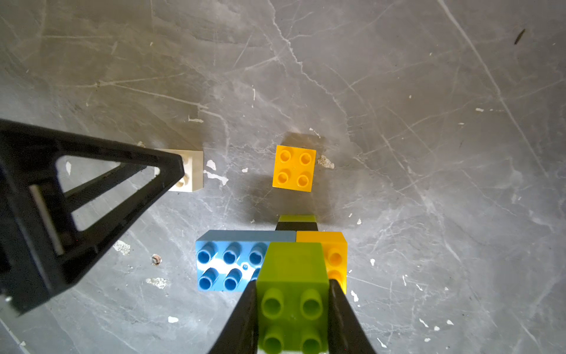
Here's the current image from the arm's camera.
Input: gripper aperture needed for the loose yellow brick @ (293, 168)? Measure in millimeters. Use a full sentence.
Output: From the image, the width of the loose yellow brick @ (293, 168) is estimated at 28mm.
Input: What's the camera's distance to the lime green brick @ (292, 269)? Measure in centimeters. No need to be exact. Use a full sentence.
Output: From the lens, the lime green brick @ (292, 269) is about 8cm away.
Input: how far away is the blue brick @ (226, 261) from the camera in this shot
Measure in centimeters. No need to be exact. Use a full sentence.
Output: From the viewpoint of this photo, the blue brick @ (226, 261) is 12cm away.
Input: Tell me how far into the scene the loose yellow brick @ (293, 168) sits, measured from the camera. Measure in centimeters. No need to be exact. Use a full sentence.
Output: Seen from the camera, the loose yellow brick @ (293, 168) lies at a depth of 14cm.
